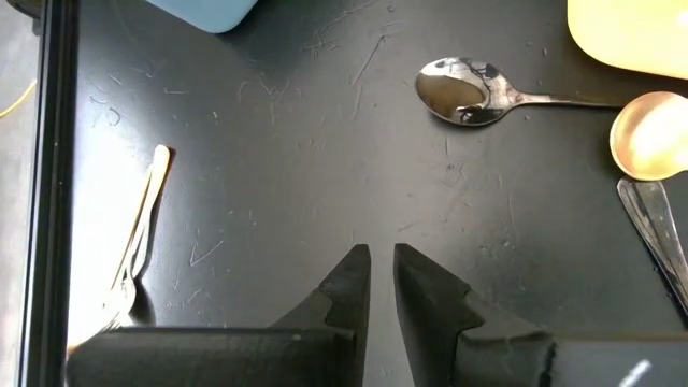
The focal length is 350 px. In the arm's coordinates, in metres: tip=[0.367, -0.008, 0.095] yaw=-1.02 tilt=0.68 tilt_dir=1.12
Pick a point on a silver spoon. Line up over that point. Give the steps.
Silver spoon: pixel (460, 94)
Where the gripper would land: (437, 263)
Offset right in the picture ≈ 0.023 m
Offset up in the picture ≈ 0.088 m
Picture right, in the arm's axes = (cos(yaw), sin(yaw)) = (cos(-1.02), sin(-1.02)) = (0.523, -0.852)
Picture up, in the arm's axes = (-sin(yaw), cos(yaw)) = (0.852, 0.523)
Move = offset right × picture right + offset up × picture up = 0.023 × (0.523, -0.852) + 0.088 × (0.852, 0.523) = (0.087, 0.026) m
New position = tip + move = (0.367, -0.008) + (0.087, 0.026) = (0.454, 0.018) m
Distance to move = √(0.087² + 0.026²) = 0.091 m
Lined up to begin with (within 0.02 m)? 0.091 ≥ 0.02, so no
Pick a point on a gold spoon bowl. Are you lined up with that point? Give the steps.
Gold spoon bowl: pixel (648, 137)
Where the gripper would land: (437, 263)
Offset right in the picture ≈ 0.102 m
Offset up in the picture ≈ 0.055 m
Picture right, in the arm's axes = (cos(yaw), sin(yaw)) = (cos(-1.02), sin(-1.02)) = (0.523, -0.852)
Picture up, in the arm's axes = (-sin(yaw), cos(yaw)) = (0.852, 0.523)
Move = offset right × picture right + offset up × picture up = 0.102 × (0.523, -0.852) + 0.055 × (0.852, 0.523) = (0.100, -0.058) m
New position = tip + move = (0.367, -0.008) + (0.100, -0.058) = (0.467, -0.066) m
Distance to move = √(0.100² + (-0.058)²) = 0.116 m
Lined up (within 0.02 m)? 0.116 ≥ 0.02, so no
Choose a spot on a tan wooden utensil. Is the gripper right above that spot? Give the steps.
Tan wooden utensil: pixel (144, 215)
Where the gripper would land: (437, 263)
Offset right in the picture ≈ -0.250 m
Offset up in the picture ≈ 0.043 m
Picture right, in the arm's axes = (cos(yaw), sin(yaw)) = (cos(-1.02), sin(-1.02)) = (0.523, -0.852)
Picture up, in the arm's axes = (-sin(yaw), cos(yaw)) = (0.852, 0.523)
Move = offset right × picture right + offset up × picture up = -0.250 × (0.523, -0.852) + 0.043 × (0.852, 0.523) = (-0.094, 0.235) m
New position = tip + move = (0.367, -0.008) + (-0.094, 0.235) = (0.273, 0.227) m
Distance to move = √((-0.094)² + 0.235²) = 0.253 m
Lined up (within 0.02 m)? 0.253 ≥ 0.02, so no
